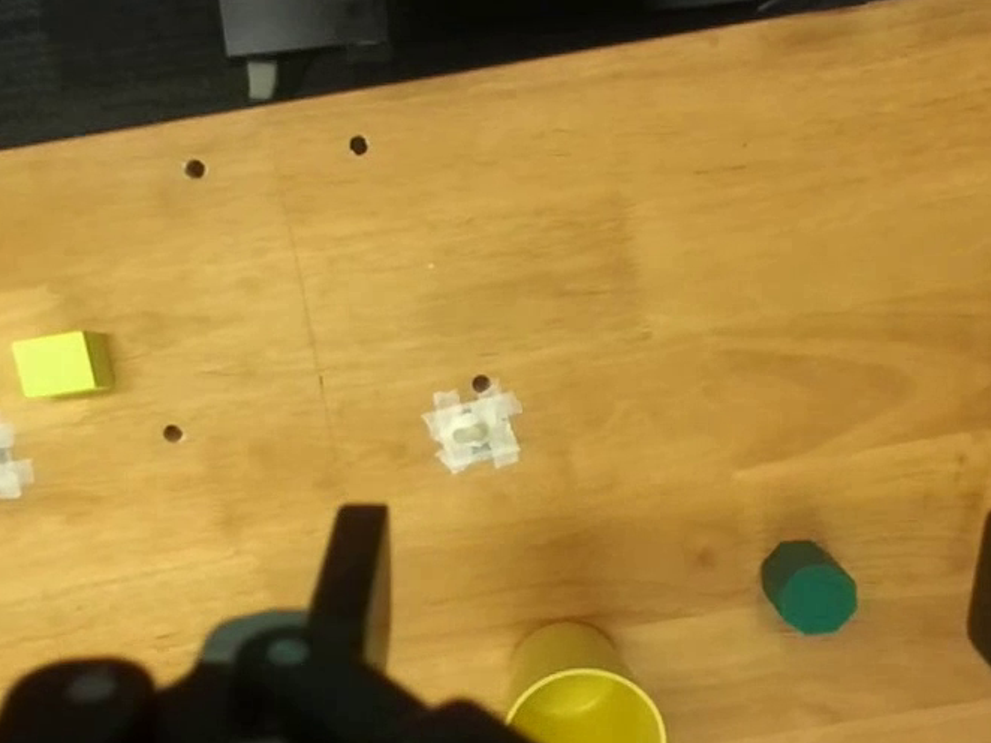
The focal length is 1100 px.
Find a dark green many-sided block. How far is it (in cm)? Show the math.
Pixel: (804, 581)
Edge pixels: (771, 552), (843, 624)
Span in the image = √((843 − 771)² + (624 − 552)²) = 102 px
Physical span ≈ 4.9 cm
Depth = focal length × physical span ÷ span in the image = 1100 × 4.9 ÷ 102 = 52.8 cm
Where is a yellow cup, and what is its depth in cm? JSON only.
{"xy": [584, 713], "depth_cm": 59.4}
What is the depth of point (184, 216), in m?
0.54
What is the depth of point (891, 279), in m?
0.55
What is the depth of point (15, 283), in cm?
54.2
